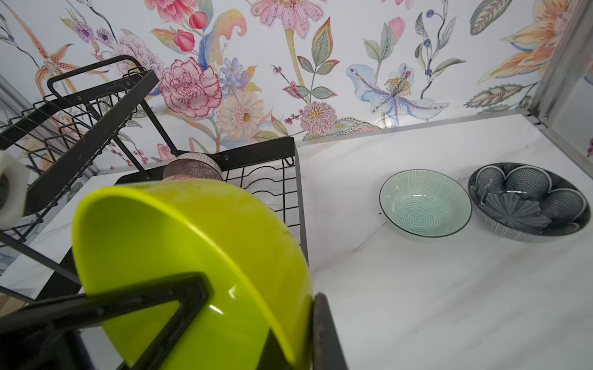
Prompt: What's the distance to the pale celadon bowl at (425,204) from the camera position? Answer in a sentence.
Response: The scene depth at the pale celadon bowl at (425,204) is 35.8 centimetres.

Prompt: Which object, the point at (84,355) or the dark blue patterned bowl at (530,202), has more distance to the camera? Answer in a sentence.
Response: When the point at (84,355) and the dark blue patterned bowl at (530,202) are compared by camera distance, the farther is the dark blue patterned bowl at (530,202).

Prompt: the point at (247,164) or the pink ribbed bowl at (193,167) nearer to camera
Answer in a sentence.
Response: Depth-wise, of the point at (247,164) and the pink ribbed bowl at (193,167), the nearer is the pink ribbed bowl at (193,167).

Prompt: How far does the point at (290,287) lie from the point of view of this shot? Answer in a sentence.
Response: From the lens, the point at (290,287) is about 7.5 centimetres away.

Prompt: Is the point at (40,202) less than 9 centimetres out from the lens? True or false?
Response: false

